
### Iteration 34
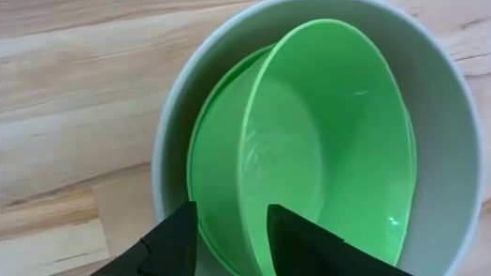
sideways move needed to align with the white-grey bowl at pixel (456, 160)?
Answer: Right 11.1 centimeters.

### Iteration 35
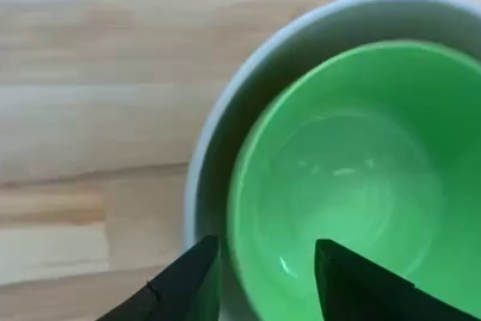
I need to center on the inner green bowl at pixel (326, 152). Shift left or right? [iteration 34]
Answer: Right.

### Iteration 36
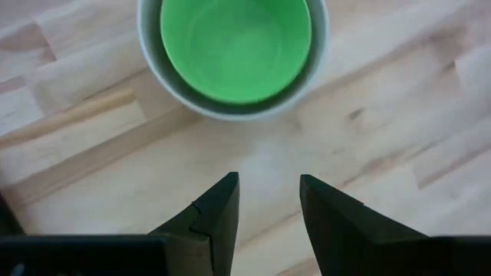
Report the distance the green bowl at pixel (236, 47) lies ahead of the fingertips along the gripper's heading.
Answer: 16.6 centimeters.
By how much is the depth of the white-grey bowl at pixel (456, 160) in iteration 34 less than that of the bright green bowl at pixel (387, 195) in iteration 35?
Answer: 3.8 centimeters.
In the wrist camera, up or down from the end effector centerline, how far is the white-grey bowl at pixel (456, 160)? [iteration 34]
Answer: Up 0.7 centimeters.
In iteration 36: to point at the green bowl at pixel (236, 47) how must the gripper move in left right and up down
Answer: Left 2.2 centimeters, then up 5.8 centimeters.
